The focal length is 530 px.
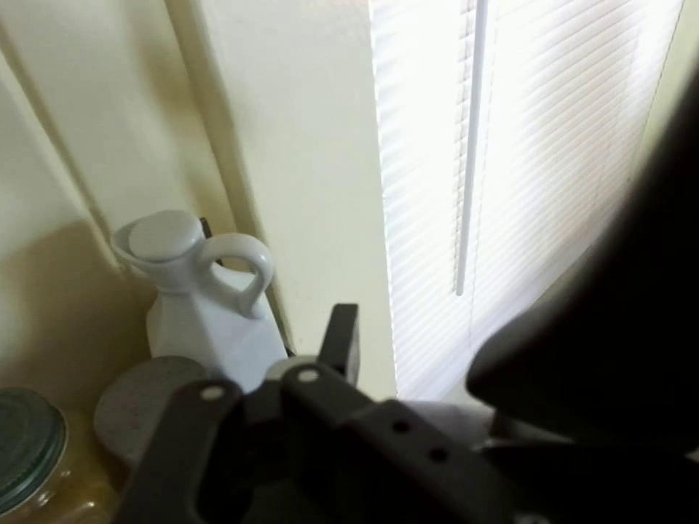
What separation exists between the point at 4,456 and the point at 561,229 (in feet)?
2.876

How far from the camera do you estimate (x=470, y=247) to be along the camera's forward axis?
2.215 feet

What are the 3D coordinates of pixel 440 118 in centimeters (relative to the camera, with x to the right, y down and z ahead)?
(8.6, -13.6, 50.2)

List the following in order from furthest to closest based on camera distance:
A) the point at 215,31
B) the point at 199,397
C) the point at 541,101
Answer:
the point at 541,101
the point at 215,31
the point at 199,397

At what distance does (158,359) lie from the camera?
0.227m

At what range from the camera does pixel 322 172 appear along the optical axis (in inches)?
11.18

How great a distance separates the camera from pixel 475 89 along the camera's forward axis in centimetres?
51.5

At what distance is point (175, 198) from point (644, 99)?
3.044ft

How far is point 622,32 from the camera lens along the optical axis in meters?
0.714

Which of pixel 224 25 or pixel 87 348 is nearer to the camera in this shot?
pixel 224 25

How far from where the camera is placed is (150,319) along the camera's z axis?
0.805ft

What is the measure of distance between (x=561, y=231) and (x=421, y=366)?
37.1 centimetres

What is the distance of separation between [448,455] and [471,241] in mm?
608

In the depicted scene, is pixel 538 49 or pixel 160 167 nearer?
pixel 160 167

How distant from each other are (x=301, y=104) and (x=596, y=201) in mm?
876

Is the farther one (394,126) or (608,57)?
(608,57)

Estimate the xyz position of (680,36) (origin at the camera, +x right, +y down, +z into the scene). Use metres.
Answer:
(0.575, -0.393, 0.882)

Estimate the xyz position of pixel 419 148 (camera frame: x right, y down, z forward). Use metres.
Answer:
(0.067, -0.107, 0.501)

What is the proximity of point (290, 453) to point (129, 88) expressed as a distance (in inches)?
6.41

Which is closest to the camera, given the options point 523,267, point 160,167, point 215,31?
point 215,31

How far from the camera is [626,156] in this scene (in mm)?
985

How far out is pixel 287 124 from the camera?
0.252 m

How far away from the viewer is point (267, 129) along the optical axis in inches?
9.69
